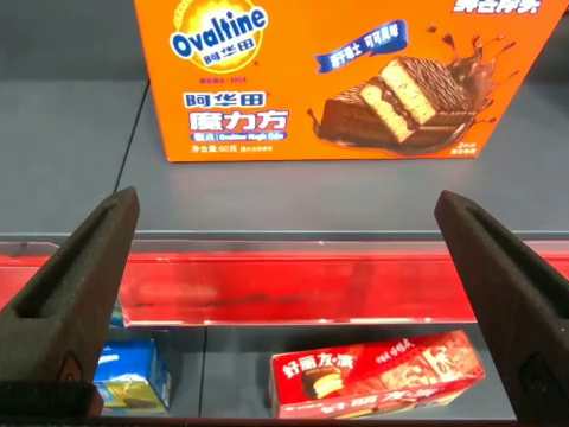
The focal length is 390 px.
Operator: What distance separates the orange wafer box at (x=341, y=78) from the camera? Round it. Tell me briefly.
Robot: Looks like 7 in.
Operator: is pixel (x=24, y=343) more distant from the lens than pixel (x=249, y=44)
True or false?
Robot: false
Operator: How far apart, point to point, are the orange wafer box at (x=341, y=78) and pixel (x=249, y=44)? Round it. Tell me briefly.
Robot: Looks like 2 in.
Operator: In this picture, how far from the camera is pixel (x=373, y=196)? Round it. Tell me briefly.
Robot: It's about 8 in away.
